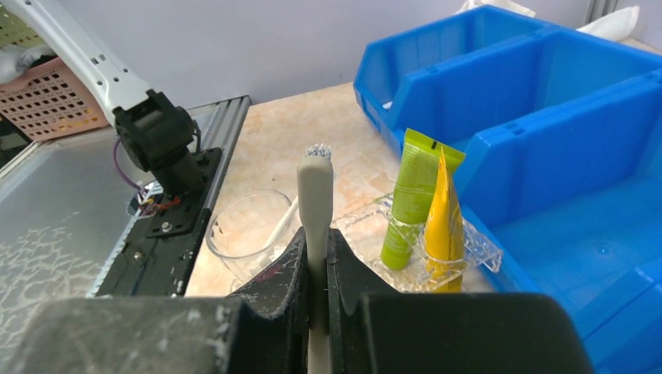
Please report the distance between the lens and the point at (561, 267). (Unit: centimeters) -> 30.0 cm.
the camera and the point at (534, 157) less than 20 cm apart? -> No.
More than 140 cm between the camera and the point at (200, 97)? -> No.
By what amount is the point at (37, 205) deeper than the point at (617, 167)? (Unit: centimeters) -> 26.4 cm.
Estimate the true distance between the point at (534, 157) and the point at (561, 267). (Unit: centimeters) -> 10.3 cm.
Give me the range from the camera to the point at (19, 48). (Unit: centimeters) -> 67.8 cm.
From the camera's point of view, is the point at (325, 50) more than 41 cm away? -> Yes.
